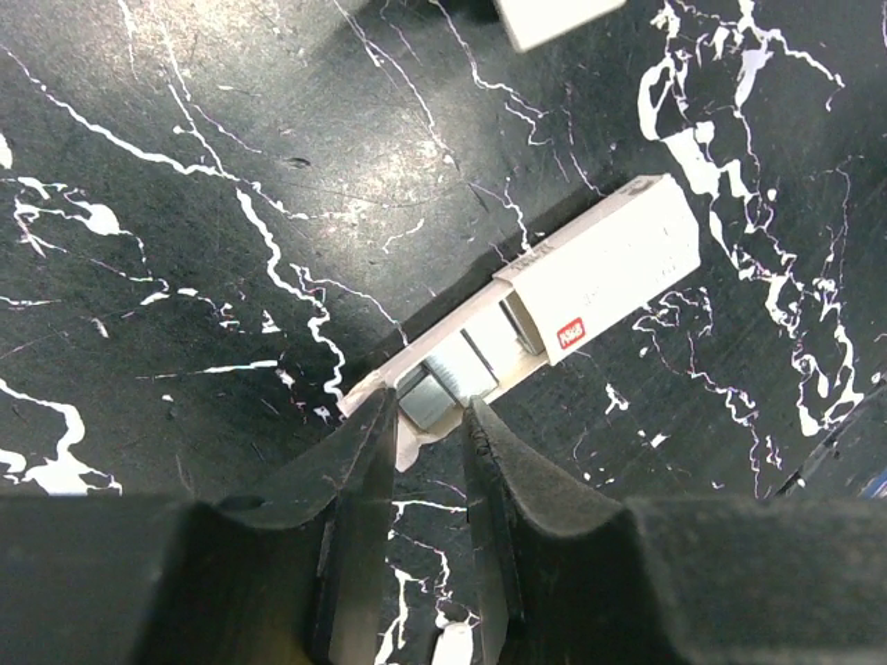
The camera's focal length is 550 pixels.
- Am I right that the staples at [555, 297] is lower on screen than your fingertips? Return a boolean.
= false
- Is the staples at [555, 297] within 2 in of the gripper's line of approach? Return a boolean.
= true
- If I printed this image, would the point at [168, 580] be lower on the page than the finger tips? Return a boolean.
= true
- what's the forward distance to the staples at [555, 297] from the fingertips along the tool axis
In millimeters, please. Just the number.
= 20
